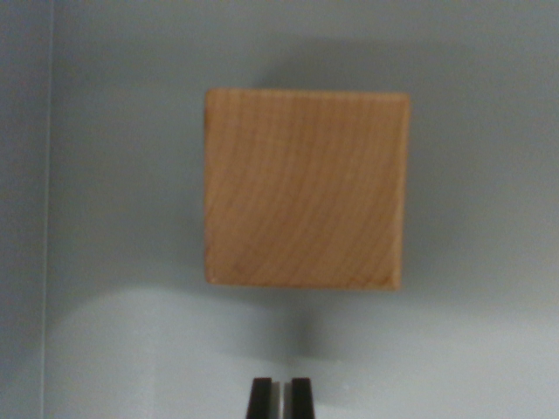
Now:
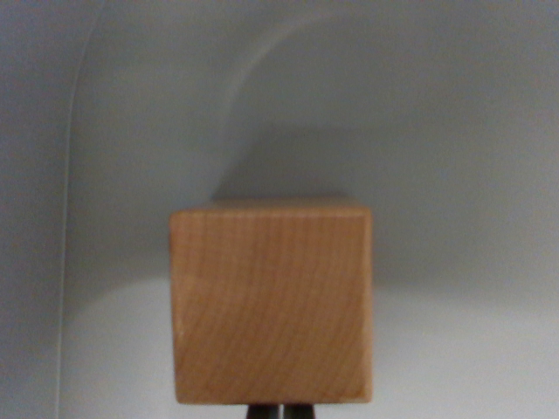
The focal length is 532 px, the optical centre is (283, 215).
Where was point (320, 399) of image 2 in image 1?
moved
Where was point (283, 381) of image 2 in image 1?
moved
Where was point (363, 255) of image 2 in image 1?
moved
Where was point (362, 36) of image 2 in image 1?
out of view
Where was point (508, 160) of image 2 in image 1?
out of view
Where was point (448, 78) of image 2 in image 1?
out of view
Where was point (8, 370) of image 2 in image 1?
out of view
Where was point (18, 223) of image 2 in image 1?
out of view
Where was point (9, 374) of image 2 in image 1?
out of view
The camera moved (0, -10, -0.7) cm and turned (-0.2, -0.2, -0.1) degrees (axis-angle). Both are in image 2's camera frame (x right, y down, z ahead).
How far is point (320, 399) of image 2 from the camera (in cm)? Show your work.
In image 1: it moved, so can't triangulate
Estimated depth ≈ 11.7 cm
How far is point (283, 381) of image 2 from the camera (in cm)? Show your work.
In image 1: it moved, so can't triangulate
Estimated depth ≈ 11.6 cm
